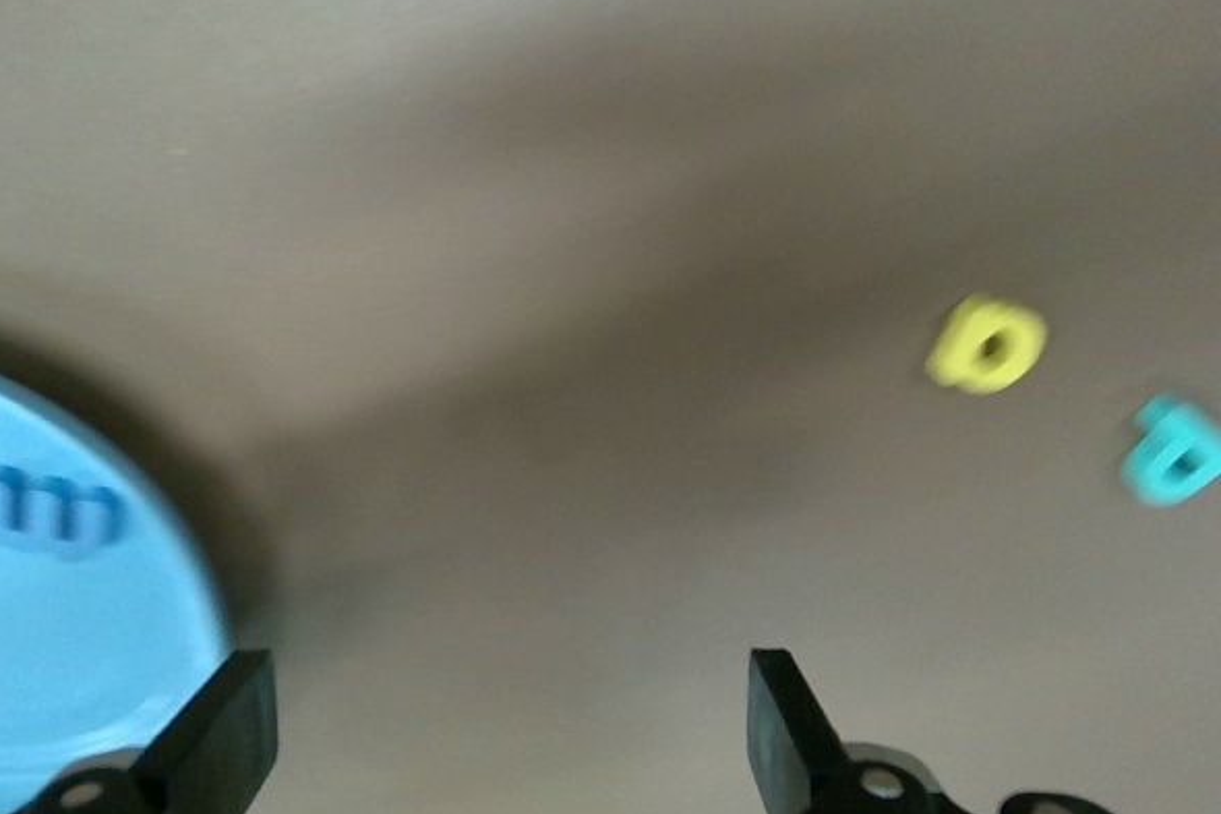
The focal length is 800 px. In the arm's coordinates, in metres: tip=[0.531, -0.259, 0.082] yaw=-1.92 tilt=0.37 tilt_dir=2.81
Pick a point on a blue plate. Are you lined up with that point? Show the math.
Blue plate: at (58, 628)
Spot straight below the gripper: (527, 438)
Gap right in the image ≈ -0.158 m
Gap up in the image ≈ -0.065 m
Image right, in the arm's axes = (cos(yaw), sin(yaw)) = (cos(-1.92), sin(-1.92)) = (-0.342, -0.940)
Image up, in the arm's axes = (-sin(yaw), cos(yaw)) = (0.940, -0.342)
Move = gap right × image right + gap up × image up = -0.158 × (-0.342, -0.940) + (-0.065) × (0.940, -0.342) = (-0.007, 0.171) m
New position = tip + move = (0.531, -0.259) + (-0.007, 0.171) = (0.524, -0.088) m
Distance to move = √((-0.007)² + 0.171²) = 0.171 m
Lined up (within 0.02 m)? 0.171 ≥ 0.02, so no
